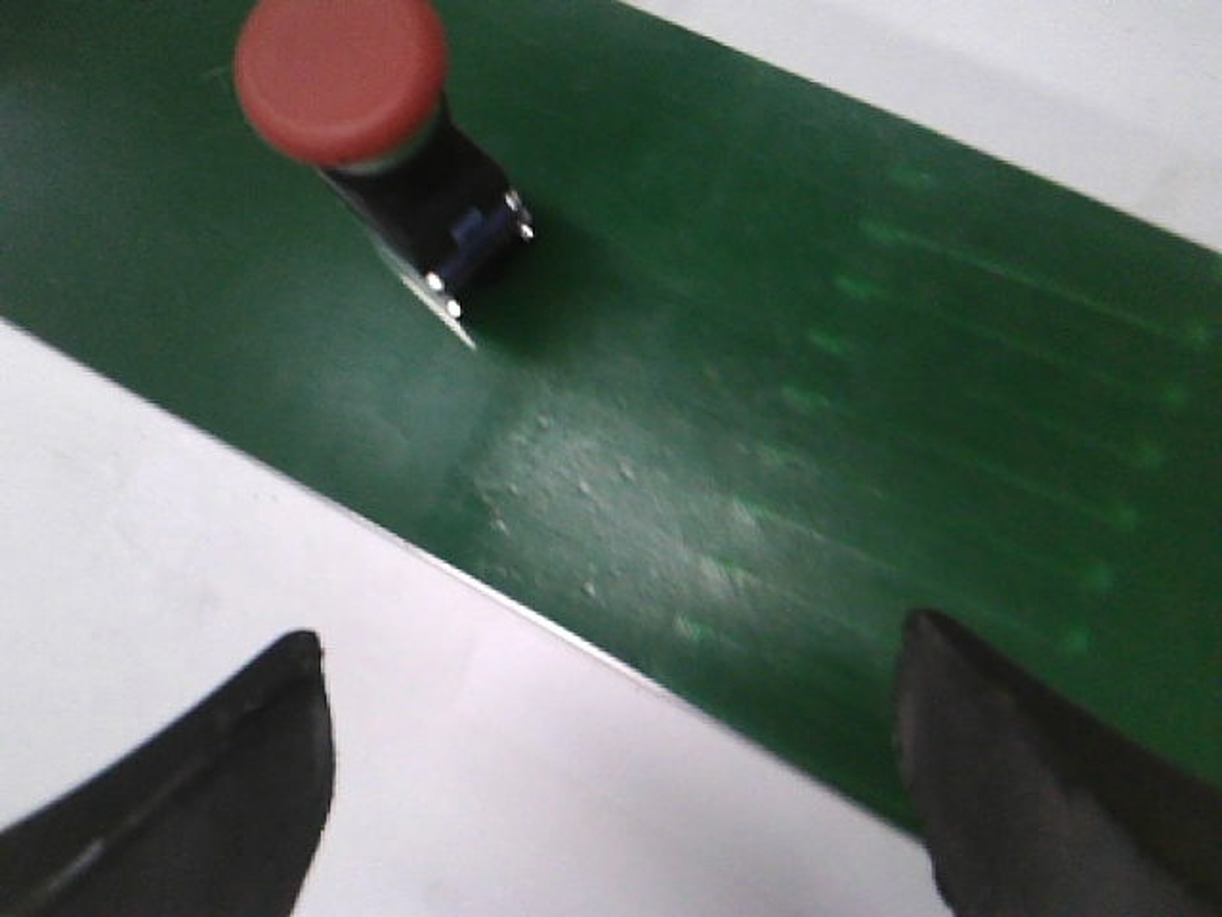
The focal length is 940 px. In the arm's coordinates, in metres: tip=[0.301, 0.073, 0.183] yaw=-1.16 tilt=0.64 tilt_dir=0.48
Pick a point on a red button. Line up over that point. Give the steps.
Red button: pixel (340, 77)
Where the gripper would land: (653, 701)
Error right in the picture ≈ -0.047 m
Error up in the picture ≈ 0.102 m
Picture right, in the arm's axes = (cos(yaw), sin(yaw)) = (cos(-1.16), sin(-1.16)) = (0.399, -0.917)
Picture up, in the arm's axes = (-sin(yaw), cos(yaw)) = (0.917, 0.399)
Move = error right × picture right + error up × picture up = -0.047 × (0.399, -0.917) + 0.102 × (0.917, 0.399) = (0.075, 0.084) m
New position = tip + move = (0.301, 0.073) + (0.075, 0.084) = (0.376, 0.157) m
Length of the move = √(0.075² + 0.084²) = 0.113 m
Lined up before the move (within 0.02 m)? 0.113 ≥ 0.02, so no
